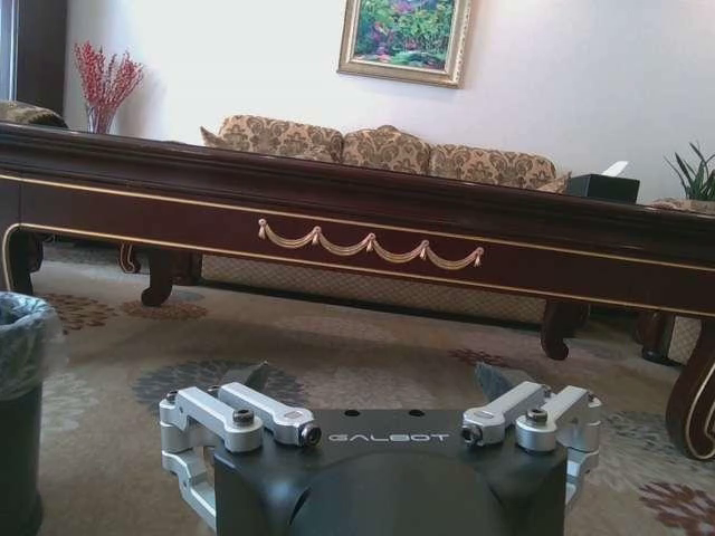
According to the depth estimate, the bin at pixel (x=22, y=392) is 43.2 centimeters from the camera.
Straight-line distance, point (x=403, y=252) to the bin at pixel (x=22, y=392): 64.3 centimeters.
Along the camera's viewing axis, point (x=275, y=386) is 102.1 centimeters out.
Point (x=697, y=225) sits 83.5 centimeters from the camera.
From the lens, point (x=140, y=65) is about 285.2 centimeters away.
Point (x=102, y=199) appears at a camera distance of 87.7 centimeters.
